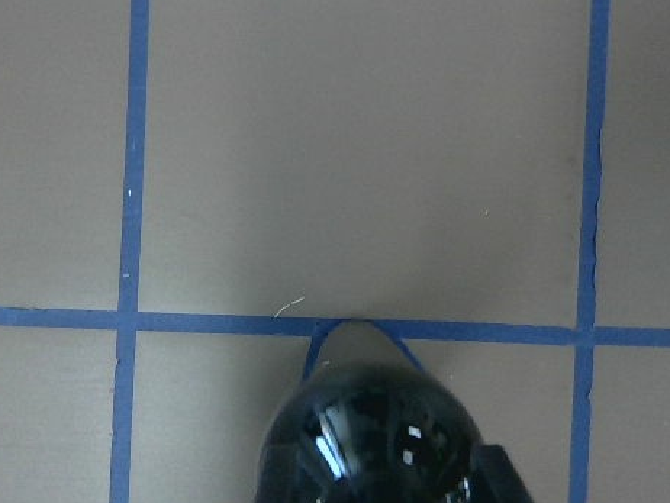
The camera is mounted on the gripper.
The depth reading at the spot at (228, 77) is three hundred fifty-five millimetres.
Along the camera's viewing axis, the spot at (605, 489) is three hundred sixty millimetres out.
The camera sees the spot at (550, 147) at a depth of three hundred fifty-seven millimetres.
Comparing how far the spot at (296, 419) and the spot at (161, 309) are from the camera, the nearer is the spot at (296, 419).
